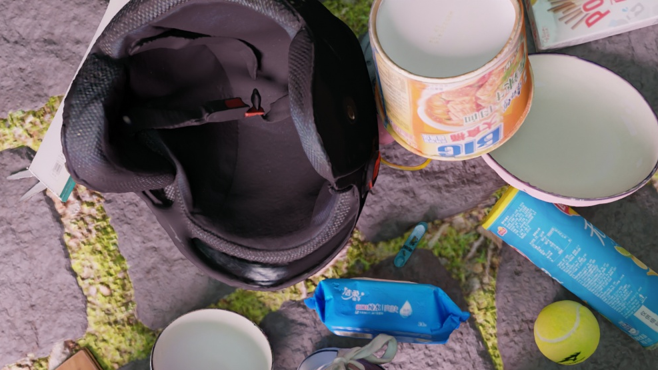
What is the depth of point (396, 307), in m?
0.588
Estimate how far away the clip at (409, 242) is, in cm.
65.0
